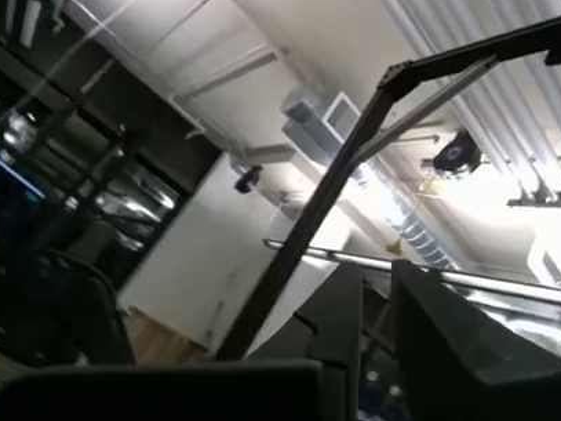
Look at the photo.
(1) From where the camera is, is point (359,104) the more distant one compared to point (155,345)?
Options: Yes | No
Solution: No
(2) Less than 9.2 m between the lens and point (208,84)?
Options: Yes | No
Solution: Yes
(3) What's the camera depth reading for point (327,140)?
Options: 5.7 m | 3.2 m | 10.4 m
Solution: 3.2 m
